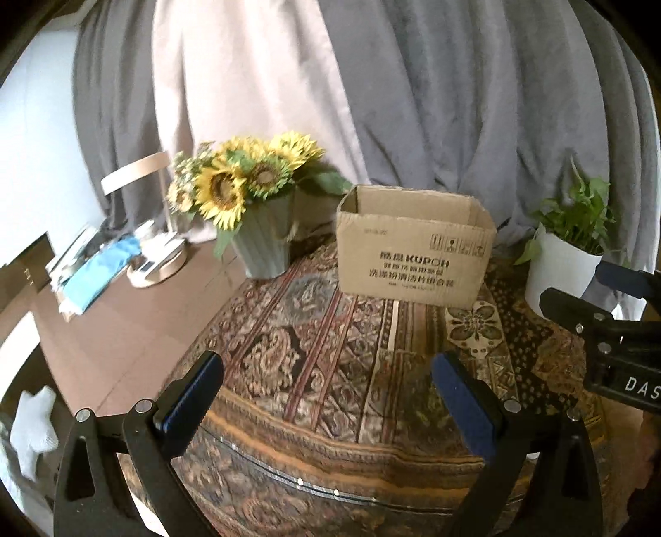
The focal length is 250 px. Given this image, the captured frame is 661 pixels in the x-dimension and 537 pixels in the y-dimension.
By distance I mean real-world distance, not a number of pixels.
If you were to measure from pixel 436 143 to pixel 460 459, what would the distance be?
1.556 ft

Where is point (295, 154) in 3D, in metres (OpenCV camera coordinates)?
(-0.052, -0.199, 0.367)

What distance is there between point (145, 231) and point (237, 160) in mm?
469

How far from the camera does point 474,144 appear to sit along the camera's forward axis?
0.360 m

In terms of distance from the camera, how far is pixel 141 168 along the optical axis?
1.192 ft

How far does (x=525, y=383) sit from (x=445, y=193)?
0.339 metres

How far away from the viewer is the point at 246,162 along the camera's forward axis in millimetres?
318

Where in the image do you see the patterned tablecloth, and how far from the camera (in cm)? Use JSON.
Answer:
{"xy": [322, 372], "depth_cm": 30.6}

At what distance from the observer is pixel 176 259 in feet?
1.743

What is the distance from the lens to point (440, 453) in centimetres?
20.1

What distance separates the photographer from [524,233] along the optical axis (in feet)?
1.425

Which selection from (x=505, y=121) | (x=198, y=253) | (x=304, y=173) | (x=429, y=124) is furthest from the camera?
(x=198, y=253)

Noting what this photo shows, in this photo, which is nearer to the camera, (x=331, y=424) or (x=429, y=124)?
(x=331, y=424)

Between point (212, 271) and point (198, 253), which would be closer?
point (212, 271)

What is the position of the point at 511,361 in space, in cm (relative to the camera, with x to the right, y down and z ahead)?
(26.0, 11.5, 27.9)

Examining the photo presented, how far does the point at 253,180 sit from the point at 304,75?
24.6 cm

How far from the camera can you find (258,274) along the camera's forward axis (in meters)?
0.474

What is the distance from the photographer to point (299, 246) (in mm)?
555

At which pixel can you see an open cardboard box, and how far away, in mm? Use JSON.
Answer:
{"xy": [415, 256], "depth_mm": 343}
